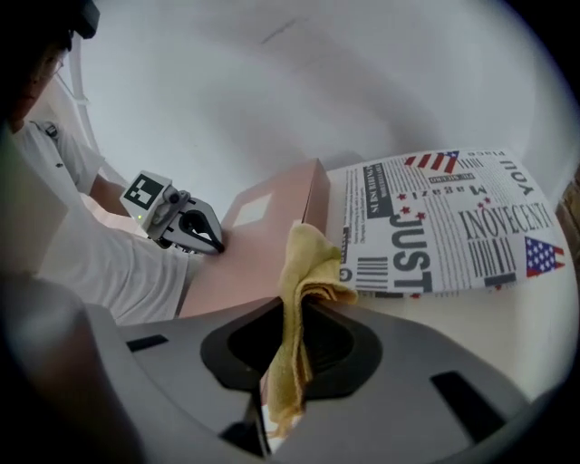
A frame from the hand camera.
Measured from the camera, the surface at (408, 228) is 10.2 cm away.
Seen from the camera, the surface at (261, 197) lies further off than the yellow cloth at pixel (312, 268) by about 13.1 cm.
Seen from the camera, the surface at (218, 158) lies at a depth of 46.1 cm.
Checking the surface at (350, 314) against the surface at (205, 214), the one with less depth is the surface at (350, 314).
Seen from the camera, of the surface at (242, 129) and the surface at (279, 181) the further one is the surface at (242, 129).
